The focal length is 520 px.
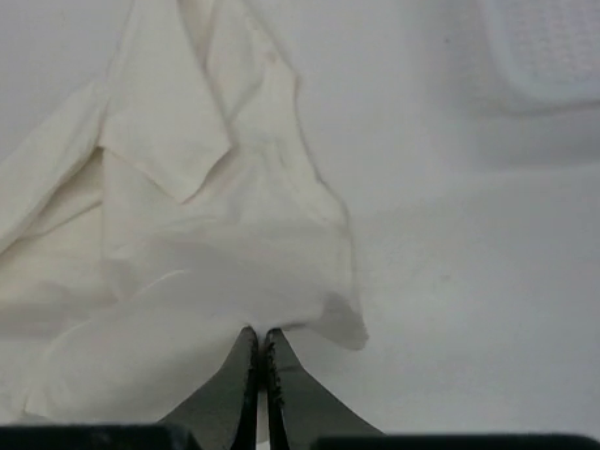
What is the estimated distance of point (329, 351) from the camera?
1.345ft

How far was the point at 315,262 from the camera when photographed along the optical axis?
42.6 cm

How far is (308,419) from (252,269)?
0.345 metres

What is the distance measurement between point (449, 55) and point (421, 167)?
0.354 ft

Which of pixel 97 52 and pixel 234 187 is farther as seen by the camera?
pixel 97 52

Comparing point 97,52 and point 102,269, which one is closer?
point 102,269

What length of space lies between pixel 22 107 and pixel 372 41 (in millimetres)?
332

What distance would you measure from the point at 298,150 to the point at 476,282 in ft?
0.607

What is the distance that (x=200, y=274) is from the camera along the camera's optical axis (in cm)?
42.0

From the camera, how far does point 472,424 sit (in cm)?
39.4

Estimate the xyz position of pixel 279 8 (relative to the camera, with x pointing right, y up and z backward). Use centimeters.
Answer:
(-2.0, 20.0, -49.3)

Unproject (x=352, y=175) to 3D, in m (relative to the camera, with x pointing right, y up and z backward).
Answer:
(0.044, 0.042, -0.446)

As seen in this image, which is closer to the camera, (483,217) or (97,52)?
(483,217)

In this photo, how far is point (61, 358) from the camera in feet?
1.295

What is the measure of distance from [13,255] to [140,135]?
0.506 feet

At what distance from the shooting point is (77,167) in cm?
45.0

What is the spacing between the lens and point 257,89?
0.472m

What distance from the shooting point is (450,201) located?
0.440 meters

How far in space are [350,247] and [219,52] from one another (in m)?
0.218

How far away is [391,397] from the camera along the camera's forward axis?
1.310ft

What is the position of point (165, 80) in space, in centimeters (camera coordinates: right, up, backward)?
(-12.5, 13.3, -47.8)
